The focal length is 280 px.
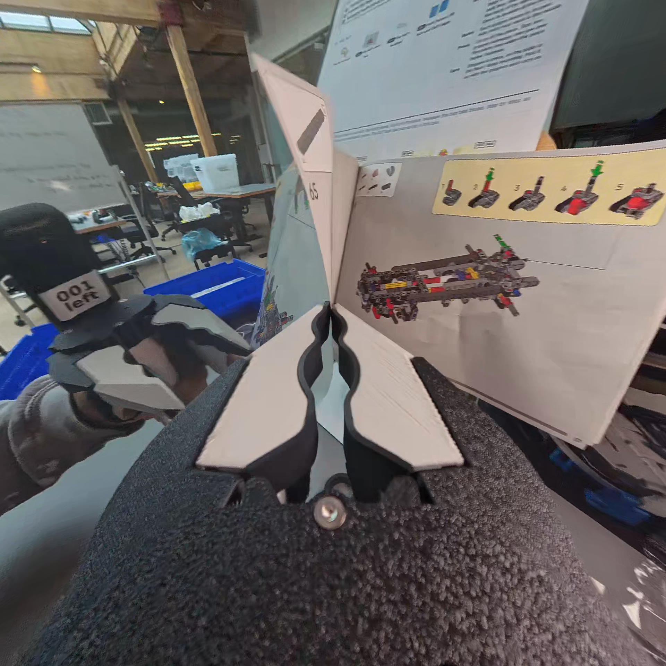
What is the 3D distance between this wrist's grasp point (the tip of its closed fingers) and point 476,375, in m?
0.15

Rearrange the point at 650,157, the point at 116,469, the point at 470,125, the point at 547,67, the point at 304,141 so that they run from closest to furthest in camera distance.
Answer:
the point at 304,141 → the point at 650,157 → the point at 547,67 → the point at 470,125 → the point at 116,469

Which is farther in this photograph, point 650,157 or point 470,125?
point 470,125

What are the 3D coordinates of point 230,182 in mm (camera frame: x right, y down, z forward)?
(-1547, -2262, 4202)

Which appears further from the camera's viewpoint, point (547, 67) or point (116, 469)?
point (116, 469)

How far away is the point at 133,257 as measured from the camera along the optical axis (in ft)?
12.38

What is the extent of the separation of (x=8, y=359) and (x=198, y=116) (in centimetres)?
573.2

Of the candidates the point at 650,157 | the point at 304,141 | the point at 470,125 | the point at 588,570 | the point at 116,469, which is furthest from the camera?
the point at 116,469

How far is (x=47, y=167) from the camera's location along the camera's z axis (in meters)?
1.78

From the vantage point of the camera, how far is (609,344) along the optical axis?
0.563 ft

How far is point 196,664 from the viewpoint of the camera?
0.04 meters

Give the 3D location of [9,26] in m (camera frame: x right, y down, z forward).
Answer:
(-4.830, -4.581, 4.177)

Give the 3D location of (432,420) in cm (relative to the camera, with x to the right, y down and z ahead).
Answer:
(2.7, 2.3, 7.4)

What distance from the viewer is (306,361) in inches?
3.78

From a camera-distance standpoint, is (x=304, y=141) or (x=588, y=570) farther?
(x=588, y=570)

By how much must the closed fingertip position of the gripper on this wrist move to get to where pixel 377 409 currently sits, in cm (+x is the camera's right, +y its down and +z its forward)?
(1.2, 3.6, -7.5)

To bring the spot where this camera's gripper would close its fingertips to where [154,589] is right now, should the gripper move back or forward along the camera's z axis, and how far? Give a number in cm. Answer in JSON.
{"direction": "back", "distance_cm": 11.0}

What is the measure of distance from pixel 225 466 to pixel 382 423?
0.128 ft

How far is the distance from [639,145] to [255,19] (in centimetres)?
679.3

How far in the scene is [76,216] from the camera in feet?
9.18

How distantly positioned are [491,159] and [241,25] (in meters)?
6.84

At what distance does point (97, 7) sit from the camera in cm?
361.5

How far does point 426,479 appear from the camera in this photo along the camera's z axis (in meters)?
0.06

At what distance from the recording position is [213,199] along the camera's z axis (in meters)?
3.76

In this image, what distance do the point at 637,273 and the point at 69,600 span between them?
261 mm

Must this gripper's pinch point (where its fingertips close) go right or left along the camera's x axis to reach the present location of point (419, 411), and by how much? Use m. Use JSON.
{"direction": "right", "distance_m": 0.024}

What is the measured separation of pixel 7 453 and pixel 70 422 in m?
0.08
